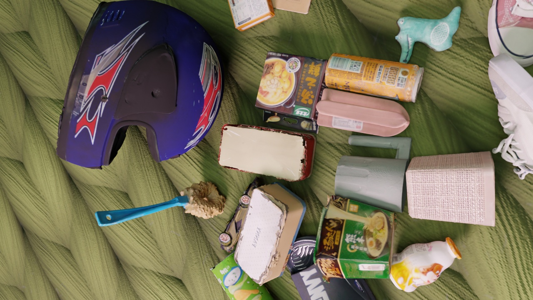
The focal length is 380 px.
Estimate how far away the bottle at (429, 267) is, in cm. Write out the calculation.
Opposite edges: (391, 280), (457, 247)
Physical size ~ 11.6 cm
Size in pixels = sqrt((457 - 391)**2 + (280 - 247)**2) = 74 px
Distance from the camera = focal length * physical size / size in pixels = 380 * 11.6 / 74 = 59.6 cm
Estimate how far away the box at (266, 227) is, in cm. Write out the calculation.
Opposite edges: (286, 187), (252, 279)
Physical size ~ 17.3 cm
Size in pixels = sqrt((286 - 252)**2 + (279 - 187)**2) = 98 px
Distance from the camera = focal length * physical size / size in pixels = 380 * 17.3 / 98 = 67.1 cm
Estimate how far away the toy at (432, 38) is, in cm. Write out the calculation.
Opposite edges: (395, 38), (458, 26)
Physical size ~ 10.1 cm
Size in pixels = sqrt((458 - 395)**2 + (38 - 26)**2) = 64 px
Distance from the camera = focal length * physical size / size in pixels = 380 * 10.1 / 64 = 60.0 cm
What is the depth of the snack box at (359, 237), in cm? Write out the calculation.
Opposite edges: (347, 198), (347, 278)
Physical size ~ 12.4 cm
Size in pixels = 278 - 198 = 80 px
Distance from the camera = focal length * physical size / size in pixels = 380 * 12.4 / 80 = 58.9 cm
